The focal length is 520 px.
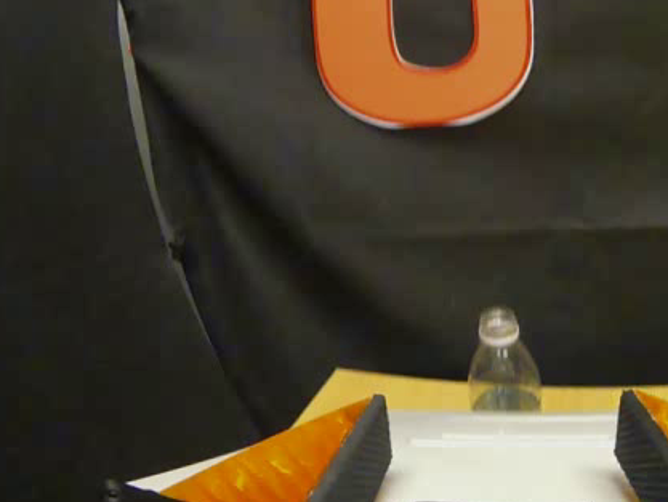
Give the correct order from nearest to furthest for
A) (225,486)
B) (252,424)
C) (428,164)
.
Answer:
(225,486)
(428,164)
(252,424)

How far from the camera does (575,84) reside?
0.47 metres

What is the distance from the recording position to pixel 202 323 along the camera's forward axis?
84.2 centimetres

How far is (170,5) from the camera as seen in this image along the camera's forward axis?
2.038ft

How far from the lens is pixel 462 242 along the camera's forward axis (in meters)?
0.60

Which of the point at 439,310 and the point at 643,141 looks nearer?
the point at 643,141

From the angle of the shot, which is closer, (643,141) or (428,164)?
(643,141)

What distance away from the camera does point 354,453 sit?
122 millimetres

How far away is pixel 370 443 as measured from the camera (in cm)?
13.5

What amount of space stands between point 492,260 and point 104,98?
58.6 centimetres

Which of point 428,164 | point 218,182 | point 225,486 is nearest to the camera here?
point 225,486

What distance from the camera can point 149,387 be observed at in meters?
0.76

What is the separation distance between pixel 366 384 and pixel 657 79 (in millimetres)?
548

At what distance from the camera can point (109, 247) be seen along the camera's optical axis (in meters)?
0.70

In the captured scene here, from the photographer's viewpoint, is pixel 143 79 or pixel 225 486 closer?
pixel 225 486

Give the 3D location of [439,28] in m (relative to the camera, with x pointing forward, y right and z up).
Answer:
(0.508, 0.103, 0.278)

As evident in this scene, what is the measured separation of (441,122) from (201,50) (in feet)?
1.14

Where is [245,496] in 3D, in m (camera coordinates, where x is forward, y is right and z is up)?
(0.104, -0.025, -0.062)

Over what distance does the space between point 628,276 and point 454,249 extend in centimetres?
21.6

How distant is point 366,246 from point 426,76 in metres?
0.25

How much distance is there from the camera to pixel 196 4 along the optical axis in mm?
608

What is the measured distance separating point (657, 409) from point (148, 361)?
0.76m

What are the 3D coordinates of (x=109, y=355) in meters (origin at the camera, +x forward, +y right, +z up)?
(0.705, -0.348, -0.178)
